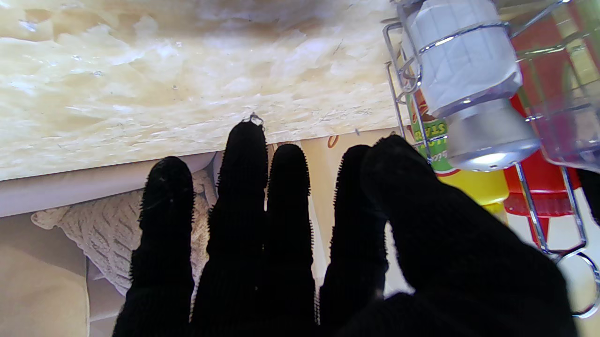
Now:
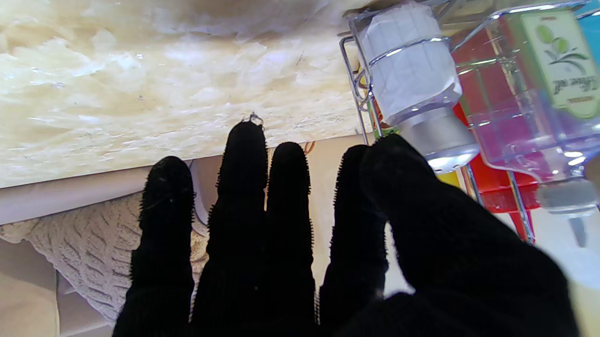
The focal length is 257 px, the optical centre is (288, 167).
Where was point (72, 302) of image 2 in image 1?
[101, 287]
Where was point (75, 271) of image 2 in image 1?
[104, 258]
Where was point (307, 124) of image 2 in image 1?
[333, 117]
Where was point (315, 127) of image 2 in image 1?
[341, 120]
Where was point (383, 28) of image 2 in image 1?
[435, 13]
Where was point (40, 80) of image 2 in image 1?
[80, 68]
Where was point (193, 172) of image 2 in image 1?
[217, 164]
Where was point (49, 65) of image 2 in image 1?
[90, 53]
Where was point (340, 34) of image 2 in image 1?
[384, 21]
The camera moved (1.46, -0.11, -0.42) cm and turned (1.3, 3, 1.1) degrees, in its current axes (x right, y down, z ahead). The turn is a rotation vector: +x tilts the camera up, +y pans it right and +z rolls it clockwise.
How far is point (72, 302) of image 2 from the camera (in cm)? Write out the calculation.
In image 1: (101, 287)
Lens distortion: small
Corrected for the turn = (101, 287) rotated by (-1.3, -3, -1.1) degrees = (80, 303)
Disparity in x = 80 - 72 = 8 px, too small to triangulate
Depth ≈ 30.4 cm
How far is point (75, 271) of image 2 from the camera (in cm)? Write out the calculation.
In image 1: (104, 258)
Lens distortion: small
Corrected for the turn = (104, 258) rotated by (-1.3, -3, -1.1) degrees = (83, 272)
Disparity in x = 83 - 75 = 8 px, too small to triangulate
Depth ≈ 31.1 cm
